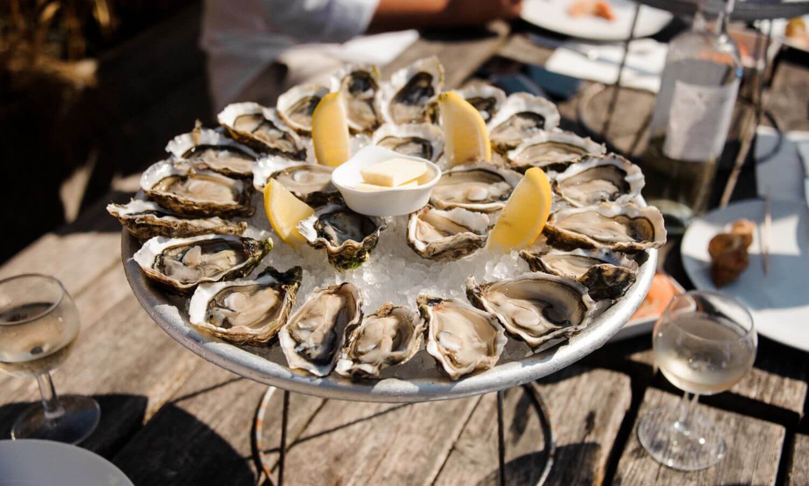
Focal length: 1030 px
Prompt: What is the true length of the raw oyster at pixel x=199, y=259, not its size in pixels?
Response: 88 mm

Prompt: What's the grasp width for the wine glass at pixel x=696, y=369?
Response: 65 mm

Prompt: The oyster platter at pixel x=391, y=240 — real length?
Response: 367 mm

